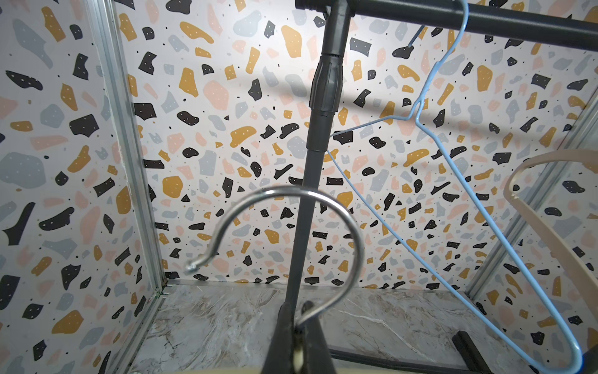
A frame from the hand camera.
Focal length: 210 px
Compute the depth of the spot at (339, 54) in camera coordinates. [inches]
Roughly 8.1 inches from the viewpoint.
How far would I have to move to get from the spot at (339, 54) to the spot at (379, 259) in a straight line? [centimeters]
Estimated: 71.2 centimeters.
